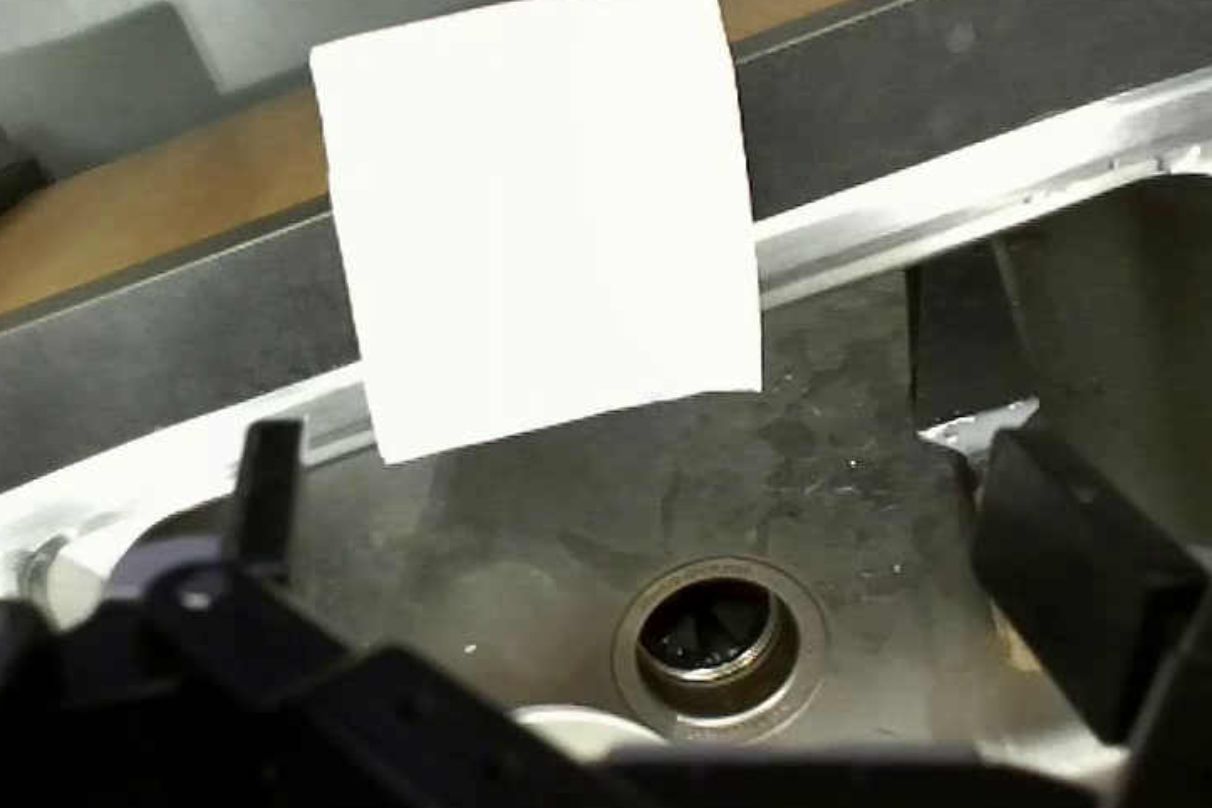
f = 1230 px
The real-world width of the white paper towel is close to 14 centimetres.
